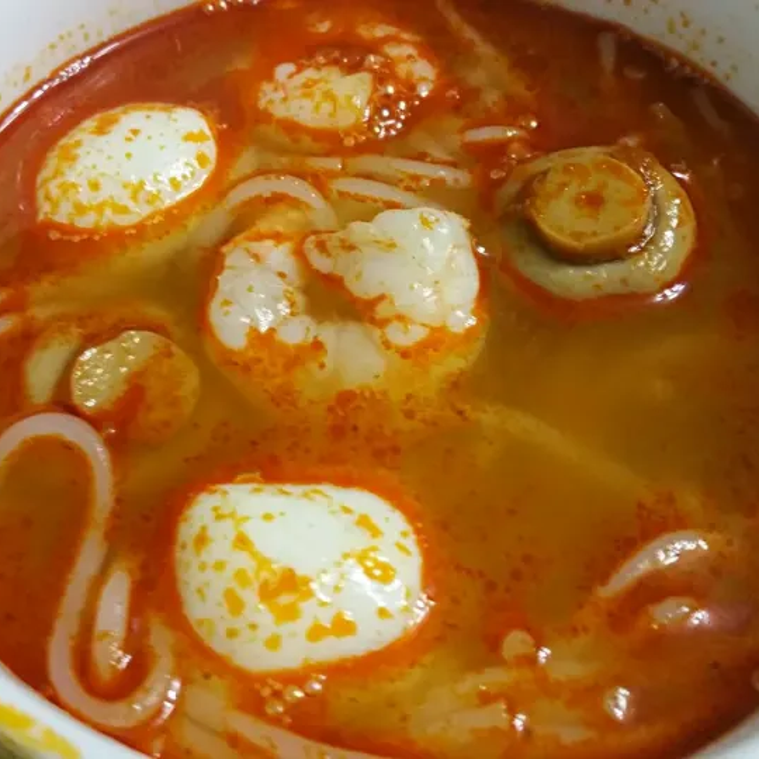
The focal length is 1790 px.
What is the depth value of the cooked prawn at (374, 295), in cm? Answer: ~26.2 cm.
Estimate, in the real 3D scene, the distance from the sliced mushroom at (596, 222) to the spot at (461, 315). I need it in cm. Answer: ~2.4 cm.
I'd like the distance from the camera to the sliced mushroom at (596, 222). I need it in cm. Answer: ~26.3 cm.
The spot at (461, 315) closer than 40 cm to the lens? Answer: Yes.
